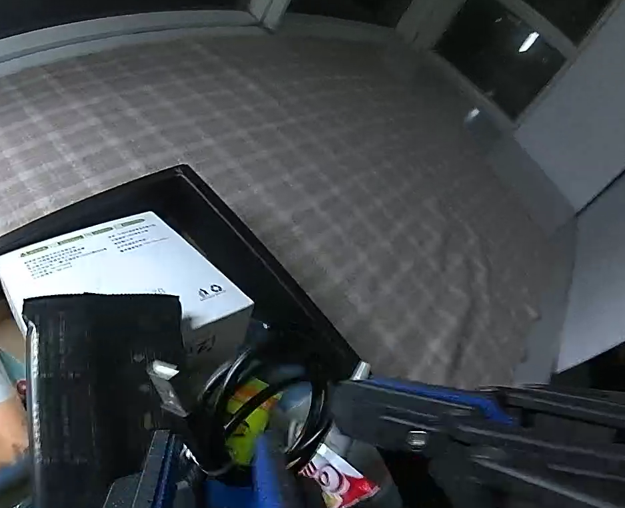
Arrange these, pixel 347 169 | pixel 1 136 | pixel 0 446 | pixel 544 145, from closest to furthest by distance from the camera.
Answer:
pixel 0 446
pixel 1 136
pixel 347 169
pixel 544 145

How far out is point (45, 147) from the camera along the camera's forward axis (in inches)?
13.53

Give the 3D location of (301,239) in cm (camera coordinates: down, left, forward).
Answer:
(-1.5, 1.1, 42.5)

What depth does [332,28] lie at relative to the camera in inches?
36.14

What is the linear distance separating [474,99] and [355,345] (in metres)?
1.113

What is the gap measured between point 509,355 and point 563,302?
299 millimetres

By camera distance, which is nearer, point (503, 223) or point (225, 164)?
point (225, 164)

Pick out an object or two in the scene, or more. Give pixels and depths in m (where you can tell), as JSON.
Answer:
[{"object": "plaid cloth", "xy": [158, 116], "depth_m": 0.443}, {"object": "coiled black cable", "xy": [265, 391]}, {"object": "white carton", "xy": [125, 276], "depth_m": 0.209}, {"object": "USB plug", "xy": [166, 380]}, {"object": "red-and-white packet", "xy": [341, 480]}]

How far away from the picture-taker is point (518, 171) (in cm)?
97.4

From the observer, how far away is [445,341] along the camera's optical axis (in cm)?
45.0

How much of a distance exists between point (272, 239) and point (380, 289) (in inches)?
5.05

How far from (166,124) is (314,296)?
258mm

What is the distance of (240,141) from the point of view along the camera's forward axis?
1.566 ft

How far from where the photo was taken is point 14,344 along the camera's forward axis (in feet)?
0.676

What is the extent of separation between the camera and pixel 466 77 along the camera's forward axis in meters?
1.205

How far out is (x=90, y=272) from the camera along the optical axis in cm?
20.2

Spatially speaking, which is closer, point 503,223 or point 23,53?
point 23,53

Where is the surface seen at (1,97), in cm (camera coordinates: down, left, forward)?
(-20.5, 34.1, 35.3)
